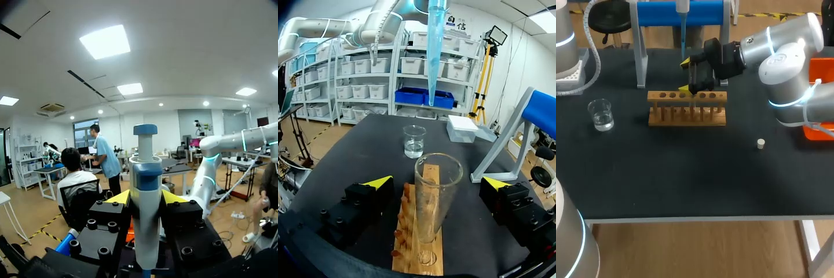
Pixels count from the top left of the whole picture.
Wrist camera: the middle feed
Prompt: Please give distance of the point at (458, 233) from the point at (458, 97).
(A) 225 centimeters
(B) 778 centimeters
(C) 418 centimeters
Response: (A)

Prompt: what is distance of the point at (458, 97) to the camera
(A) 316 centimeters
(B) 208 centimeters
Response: (B)

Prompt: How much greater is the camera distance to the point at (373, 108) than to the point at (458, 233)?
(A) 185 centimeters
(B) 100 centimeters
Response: (A)

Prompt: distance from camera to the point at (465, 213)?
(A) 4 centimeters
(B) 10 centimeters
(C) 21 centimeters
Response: (C)

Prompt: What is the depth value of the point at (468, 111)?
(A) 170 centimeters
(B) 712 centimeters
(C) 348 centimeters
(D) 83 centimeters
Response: (A)

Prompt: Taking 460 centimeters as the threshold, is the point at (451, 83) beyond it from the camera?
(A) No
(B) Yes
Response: (A)

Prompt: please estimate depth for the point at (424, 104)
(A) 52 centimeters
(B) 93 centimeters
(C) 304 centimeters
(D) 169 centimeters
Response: (D)

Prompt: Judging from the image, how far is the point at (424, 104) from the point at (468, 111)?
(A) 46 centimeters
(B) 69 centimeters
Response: (B)

